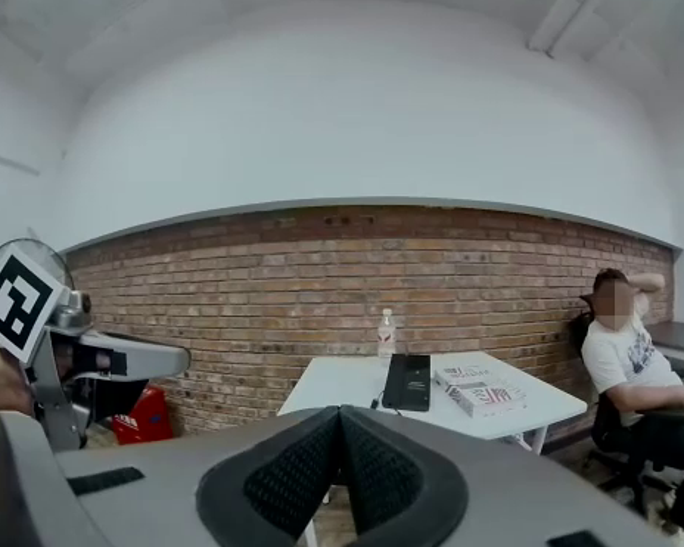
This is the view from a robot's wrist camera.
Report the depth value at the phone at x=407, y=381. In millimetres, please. 545 mm
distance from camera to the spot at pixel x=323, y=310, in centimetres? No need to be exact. 100 cm
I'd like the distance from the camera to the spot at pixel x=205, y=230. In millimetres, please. 1083 mm
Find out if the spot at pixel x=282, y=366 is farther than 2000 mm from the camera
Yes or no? no
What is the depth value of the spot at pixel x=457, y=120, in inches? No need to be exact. 36 in
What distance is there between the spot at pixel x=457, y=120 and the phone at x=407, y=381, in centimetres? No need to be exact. 116 cm
